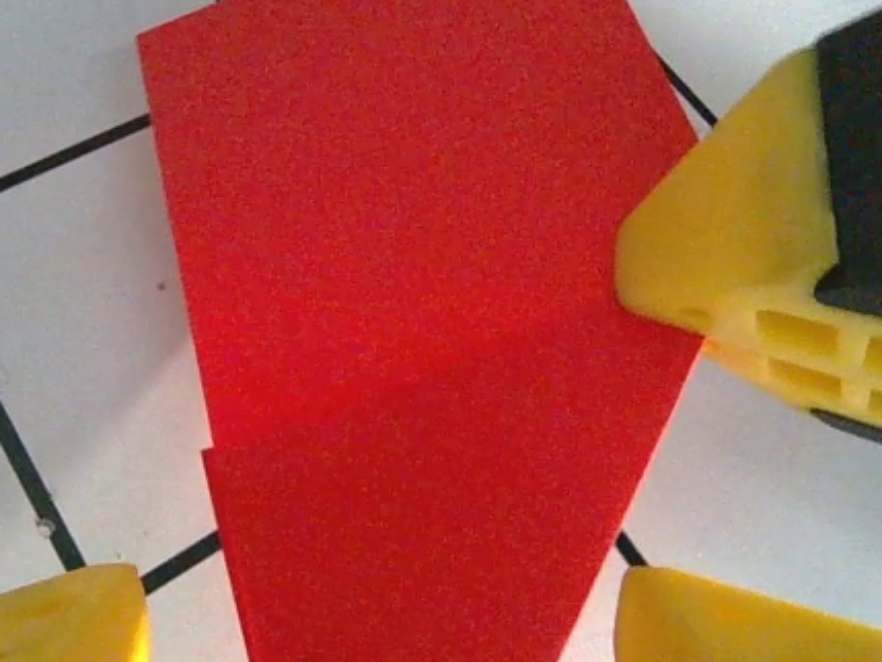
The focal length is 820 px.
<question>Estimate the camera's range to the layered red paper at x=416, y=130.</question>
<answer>approx. 152 millimetres</answer>
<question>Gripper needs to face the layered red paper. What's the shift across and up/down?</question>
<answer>right by 7 millimetres; up by 35 millimetres</answer>
